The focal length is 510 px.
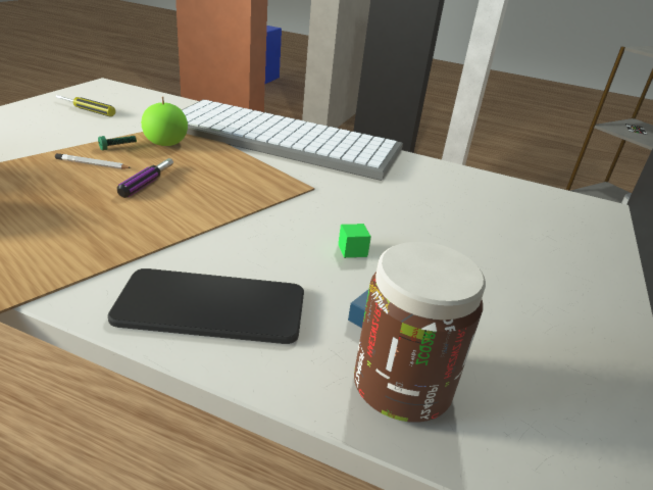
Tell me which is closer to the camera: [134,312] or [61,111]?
[134,312]

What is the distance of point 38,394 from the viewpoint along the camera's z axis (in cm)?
117.8

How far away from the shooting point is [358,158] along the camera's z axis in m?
0.728

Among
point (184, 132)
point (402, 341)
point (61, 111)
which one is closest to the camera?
point (402, 341)

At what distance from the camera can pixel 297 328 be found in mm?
430

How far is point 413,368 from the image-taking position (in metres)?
0.334

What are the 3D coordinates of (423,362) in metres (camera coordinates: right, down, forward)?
(0.063, 0.076, 0.331)

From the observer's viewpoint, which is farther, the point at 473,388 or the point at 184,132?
the point at 184,132

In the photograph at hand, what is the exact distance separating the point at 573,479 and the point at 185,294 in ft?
1.080

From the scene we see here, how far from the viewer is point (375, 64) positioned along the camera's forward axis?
2270 millimetres

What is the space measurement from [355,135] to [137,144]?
32.5cm

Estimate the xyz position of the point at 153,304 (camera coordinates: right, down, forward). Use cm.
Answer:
(-14.7, 5.1, 43.6)

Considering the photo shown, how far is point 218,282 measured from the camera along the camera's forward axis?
0.471 m

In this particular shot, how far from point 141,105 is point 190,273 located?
0.511 metres

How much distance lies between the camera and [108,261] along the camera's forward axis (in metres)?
0.490

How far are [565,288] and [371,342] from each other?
28.6 centimetres

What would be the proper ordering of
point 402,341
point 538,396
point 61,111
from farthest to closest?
point 61,111 → point 538,396 → point 402,341

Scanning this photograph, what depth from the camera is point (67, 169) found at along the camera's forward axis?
2.107 feet

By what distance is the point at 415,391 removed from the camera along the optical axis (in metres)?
0.345

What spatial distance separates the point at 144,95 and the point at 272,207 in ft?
1.507

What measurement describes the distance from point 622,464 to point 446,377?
14.1cm

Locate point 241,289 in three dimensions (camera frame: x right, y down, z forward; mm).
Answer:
(-77, 40, 466)
